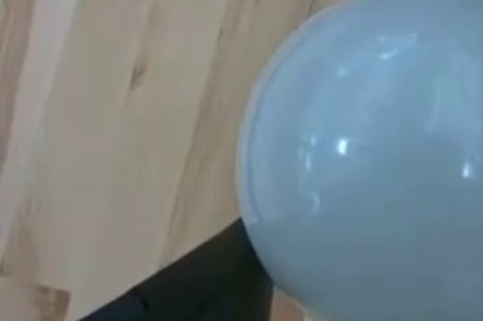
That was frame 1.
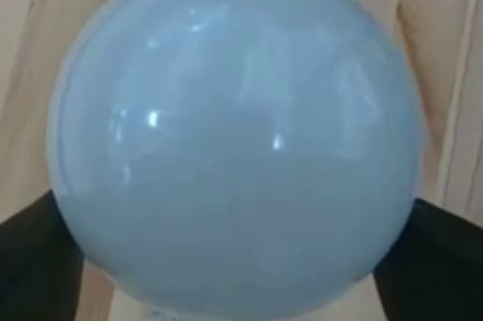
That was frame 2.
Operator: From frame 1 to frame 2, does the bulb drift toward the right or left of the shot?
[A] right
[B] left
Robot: [B] left
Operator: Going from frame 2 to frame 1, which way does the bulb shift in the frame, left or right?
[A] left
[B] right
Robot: [B] right
